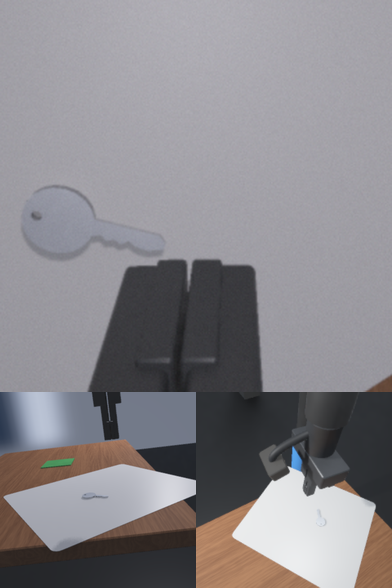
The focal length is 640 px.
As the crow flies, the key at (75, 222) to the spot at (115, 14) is 3.1 inches.
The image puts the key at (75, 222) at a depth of 9.8 inches.
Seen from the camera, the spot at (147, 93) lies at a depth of 9.1 inches.
